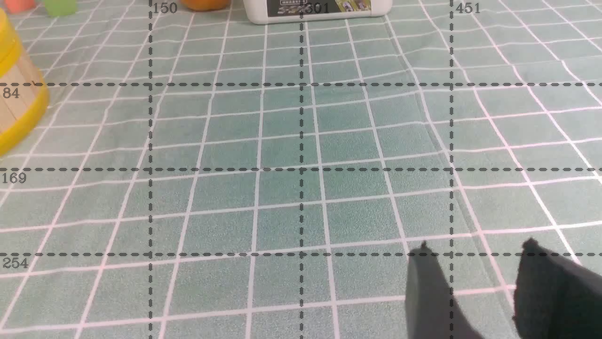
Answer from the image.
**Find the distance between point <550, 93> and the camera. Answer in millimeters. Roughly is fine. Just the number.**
349

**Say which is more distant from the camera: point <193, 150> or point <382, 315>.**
point <193, 150>

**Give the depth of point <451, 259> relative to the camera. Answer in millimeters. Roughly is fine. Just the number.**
238

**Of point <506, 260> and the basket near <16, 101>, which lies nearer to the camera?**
point <506, 260>

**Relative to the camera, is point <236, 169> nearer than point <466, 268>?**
no

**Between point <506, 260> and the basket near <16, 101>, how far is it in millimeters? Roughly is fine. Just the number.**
383

